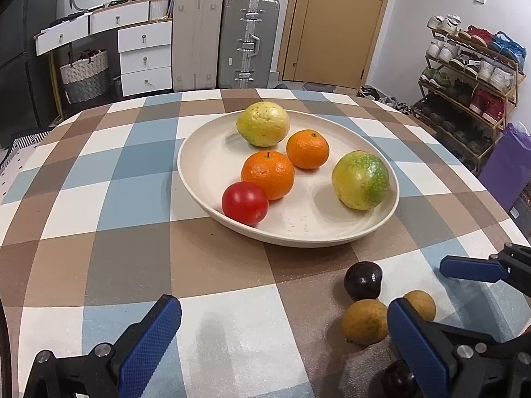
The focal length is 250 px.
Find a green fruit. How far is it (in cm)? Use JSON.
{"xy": [361, 180], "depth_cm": 19.3}
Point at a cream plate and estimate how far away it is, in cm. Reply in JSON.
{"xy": [206, 163], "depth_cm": 23.7}
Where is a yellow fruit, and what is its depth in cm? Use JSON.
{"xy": [263, 124], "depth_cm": 24.0}
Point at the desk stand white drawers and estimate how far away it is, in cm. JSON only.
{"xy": [144, 60], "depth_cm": 113.5}
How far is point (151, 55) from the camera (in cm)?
112.3
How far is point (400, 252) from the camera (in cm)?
20.9
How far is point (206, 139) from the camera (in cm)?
24.9
